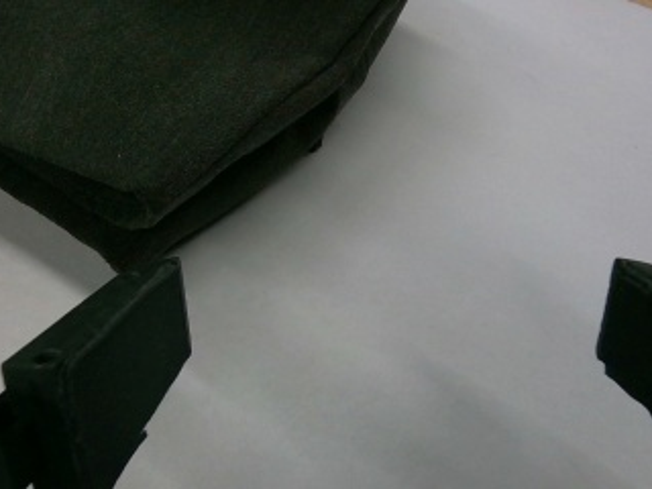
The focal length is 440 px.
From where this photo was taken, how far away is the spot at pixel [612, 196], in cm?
About 18.4 cm.
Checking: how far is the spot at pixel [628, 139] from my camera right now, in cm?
About 20.9 cm.
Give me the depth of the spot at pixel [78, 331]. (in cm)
About 6.6 cm.
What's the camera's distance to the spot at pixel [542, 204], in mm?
About 177 mm.
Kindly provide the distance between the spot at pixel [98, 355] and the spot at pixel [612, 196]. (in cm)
About 20.0 cm.
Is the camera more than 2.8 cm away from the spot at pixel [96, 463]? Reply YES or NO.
YES.
